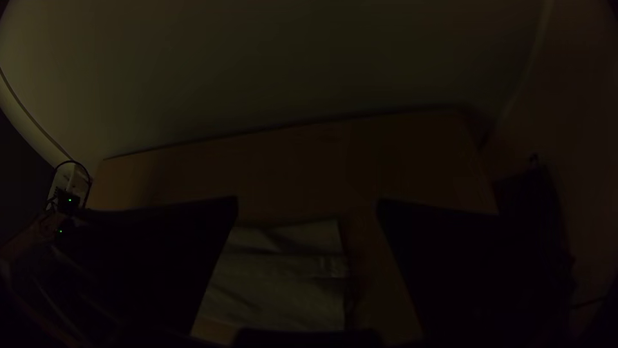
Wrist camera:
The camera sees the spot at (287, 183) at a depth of 403mm.
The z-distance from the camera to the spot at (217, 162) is 465mm.
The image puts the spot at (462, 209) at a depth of 301mm.
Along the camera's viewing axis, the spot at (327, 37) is 340mm out.
